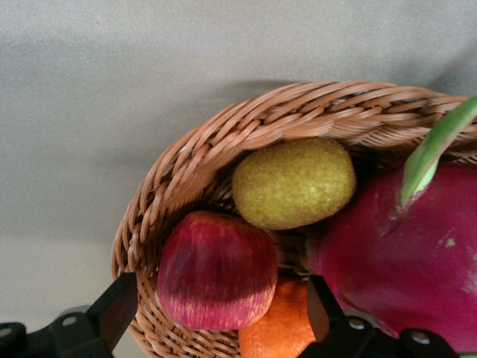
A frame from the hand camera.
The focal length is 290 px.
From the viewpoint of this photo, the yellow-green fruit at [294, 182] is 13.6 cm away.
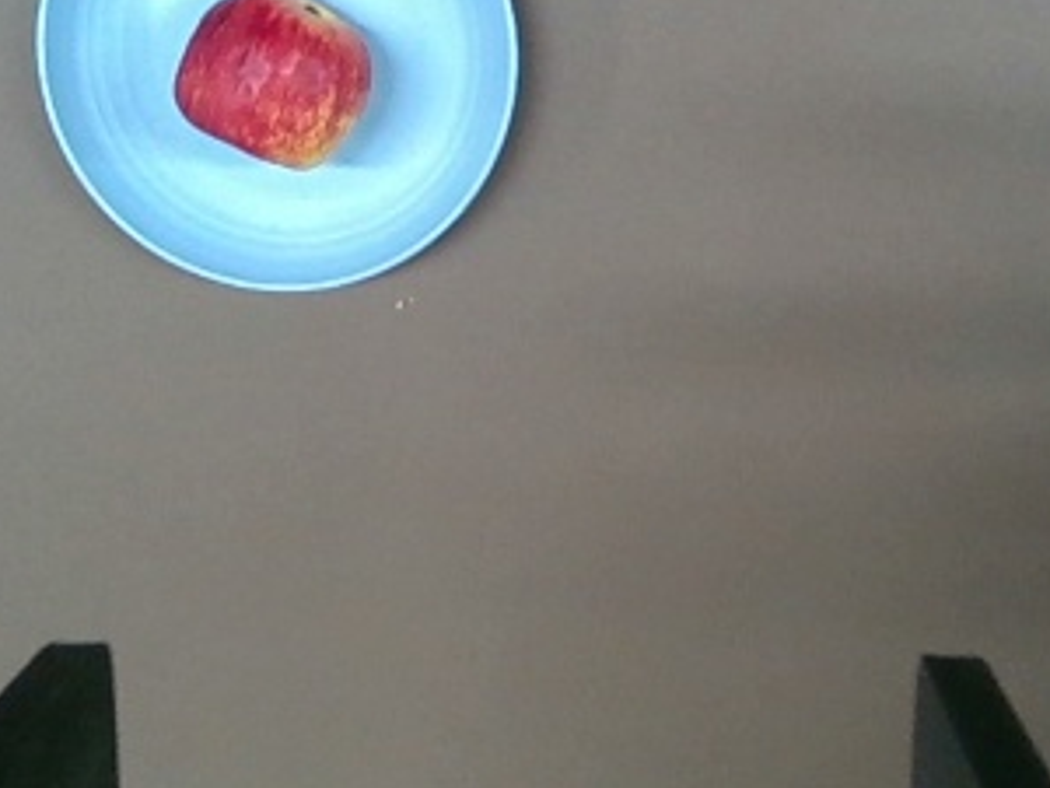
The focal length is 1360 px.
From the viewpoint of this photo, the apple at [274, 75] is 51.6 cm away.
